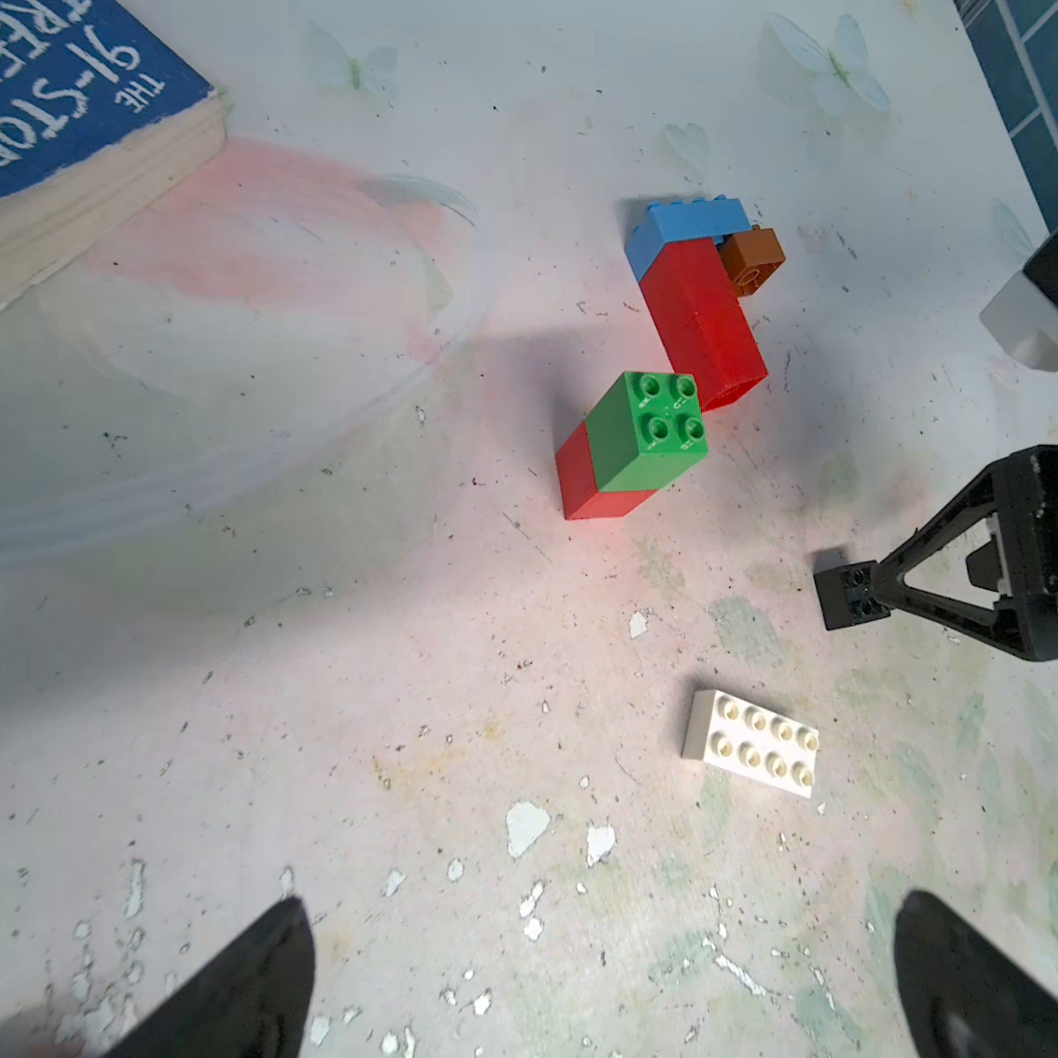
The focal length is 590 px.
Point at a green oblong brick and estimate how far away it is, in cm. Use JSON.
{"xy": [643, 420], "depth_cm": 22.2}
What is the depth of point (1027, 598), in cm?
21.0
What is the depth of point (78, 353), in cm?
21.8
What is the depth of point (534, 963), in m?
0.24
